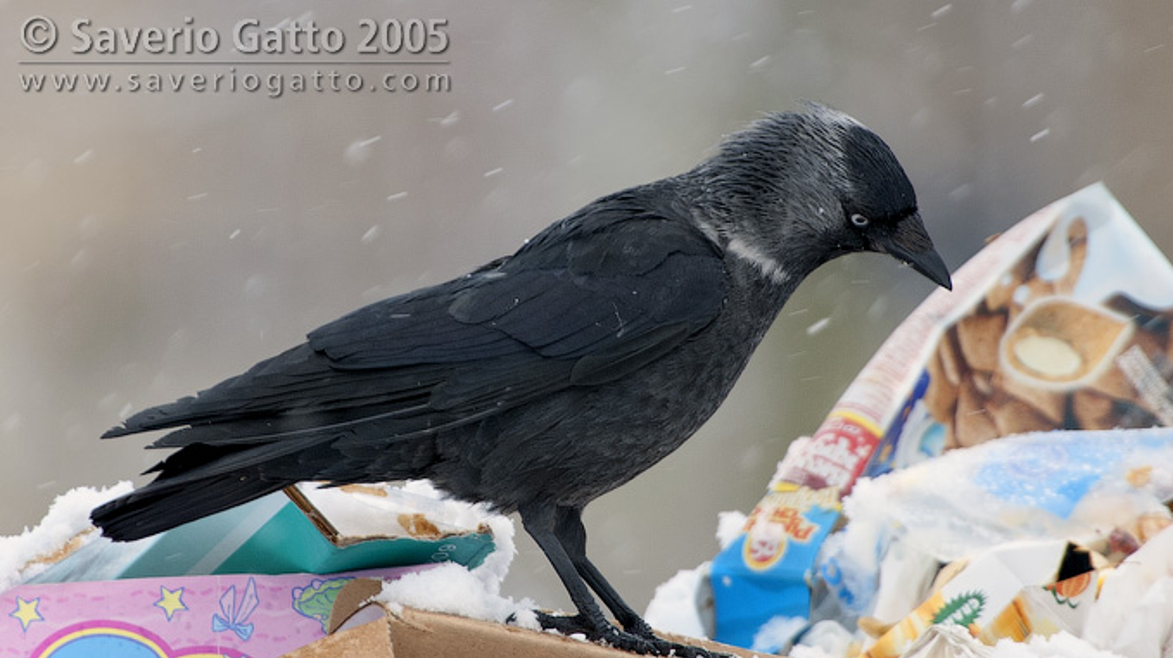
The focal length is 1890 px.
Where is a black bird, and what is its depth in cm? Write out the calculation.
Pixel: (548, 353)
Edges: (120, 539), (907, 194)
Size in pixels = sqrt((907 - 120)^2 + (539 - 194)^2) = 859 px
Real size ≈ 31.0 cm
Depth = focal length * real size / size in pixels = 1890 * 31.0 / 859 = 68.2 cm
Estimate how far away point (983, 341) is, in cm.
84.5
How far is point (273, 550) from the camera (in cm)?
65.0
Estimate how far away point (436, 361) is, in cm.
66.1
